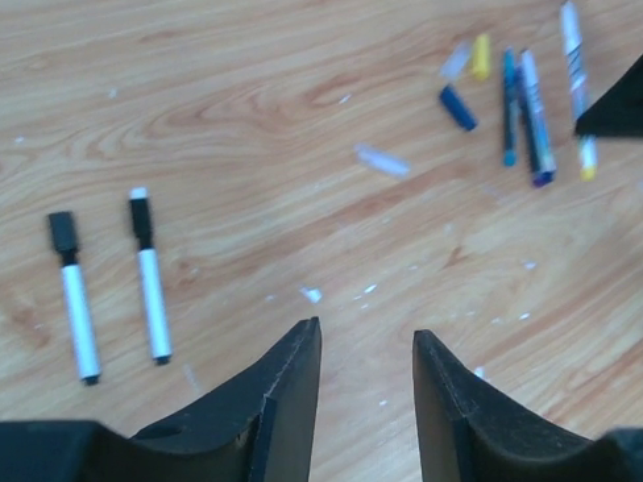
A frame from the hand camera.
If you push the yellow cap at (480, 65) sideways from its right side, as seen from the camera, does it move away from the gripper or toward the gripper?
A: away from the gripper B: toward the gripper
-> B
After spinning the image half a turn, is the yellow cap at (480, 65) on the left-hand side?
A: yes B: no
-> A
